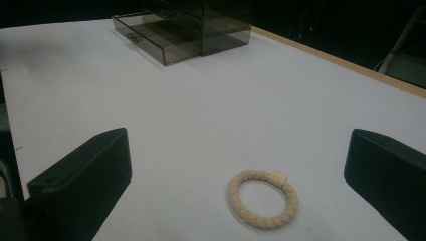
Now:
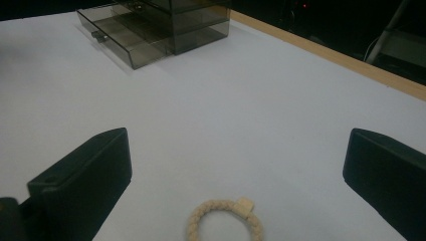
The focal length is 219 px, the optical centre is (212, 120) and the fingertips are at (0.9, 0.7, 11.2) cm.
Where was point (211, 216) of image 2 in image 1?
[248, 183]
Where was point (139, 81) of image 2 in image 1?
[171, 76]
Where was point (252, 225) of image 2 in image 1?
[288, 191]
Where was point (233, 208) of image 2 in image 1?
[269, 177]
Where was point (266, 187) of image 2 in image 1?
[296, 163]
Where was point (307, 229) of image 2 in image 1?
[338, 198]
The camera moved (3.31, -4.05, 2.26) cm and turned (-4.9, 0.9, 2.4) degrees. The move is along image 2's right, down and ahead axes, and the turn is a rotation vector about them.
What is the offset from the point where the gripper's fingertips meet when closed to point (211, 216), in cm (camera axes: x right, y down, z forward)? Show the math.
In image 1: (248, 183)
Lens distortion: small
Corrected for the turn = (248, 183) rotated by (4.9, -0.9, -2.4) degrees = (246, 162)
Shift in y = 162 - 216 = -54 px
Pixels from centre = 162 - 120 = 42 px
Depth = (focal length * move down - pixels from centre * move ahead) / shift = (219 * (-4.05) - 42 * 2.26) / (-54) = (-886.95 - 94.92) / (-54) = -981.87 / (-54) = 18.2 cm
Right of the camera = (x - centre x) * depth / focal length = (211 - 212) * 18.2 / 219 = -0.1 cm
Down from the camera = (y - centre y) * depth / focal length = (216 - 120) * 18.2 / 219 = 8.0 cm
Offset = (right, down, depth) - fingertips = (-0.1, 8.0, 18.2) - (0.9, 0.7, 11.2) = (-1.0, 7.3, 7.0) cm
If I closed now, would that point be between the fingertips? no
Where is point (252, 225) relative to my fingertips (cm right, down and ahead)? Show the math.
In image 1: (288, 191)
Lens distortion: small
Corrected for the turn = (288, 191) rotated by (4.9, -0.9, -2.4) degrees = (285, 167)
Shift in y = 167 - 225 = -58 px
Pixels from centre = 167 - 120 = 47 px
Depth = (focal length * move down - pixels from centre * move ahead) / shift = (219 * (-4.05) - 47 * 2.26) / (-58) = (-886.95 - 106.22) / (-58) = -993.17 / (-58) = 17.1 cm
Right of the camera = (x - centre x) * depth / focal length = (252 - 212) * 17.1 / 219 = 3.1 cm
Down from the camera = (y - centre y) * depth / focal length = (225 - 120) * 17.1 / 219 = 8.2 cm
Offset = (right, down, depth) - fingertips = (3.1, 8.2, 17.1) - (0.9, 0.7, 11.2) = (2.2, 7.5, 5.9) cm
If I closed now, would that point be between the fingertips? no
